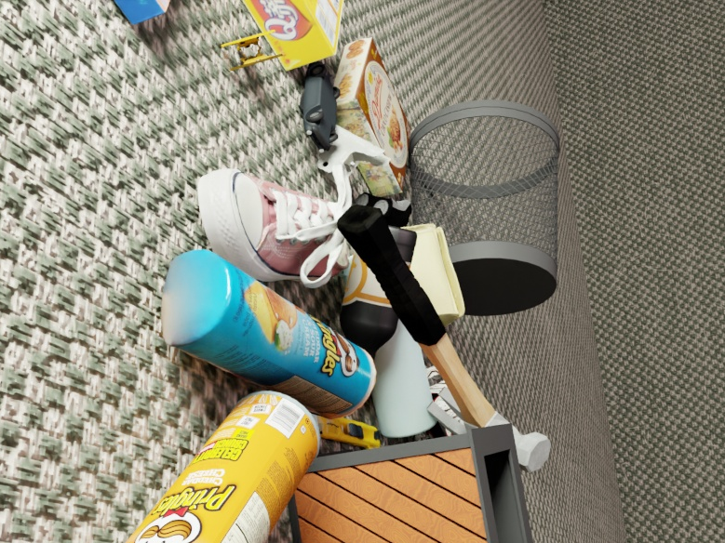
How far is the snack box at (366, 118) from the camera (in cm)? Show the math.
Edge pixels: (343, 51), (401, 192)
Physical size across the view: about 19.3 cm
Apparent size = sqrt((401 - 343)^2 + (192 - 51)^2) = 152 px
Focal length: about 850 px
Depth = focal length * physical size / apparent size = 850 * 19.3 / 152 = 107.9 cm
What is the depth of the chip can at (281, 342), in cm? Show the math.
Edge pixels: (163, 285), (372, 390)
Physical size across the view: about 18.6 cm
Apparent size = sqrt((372 - 163)^2 + (390 - 285)^2) = 234 px
Depth = focal length * physical size / apparent size = 850 * 18.6 / 234 = 67.6 cm
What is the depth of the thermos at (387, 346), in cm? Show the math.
Edge pixels: (354, 253), (419, 434)
Physical size across the view: about 21.0 cm
Apparent size = sqrt((419 - 354)^2 + (434 - 253)^2) = 192 px
Depth = focal length * physical size / apparent size = 850 * 21.0 / 192 = 93.0 cm
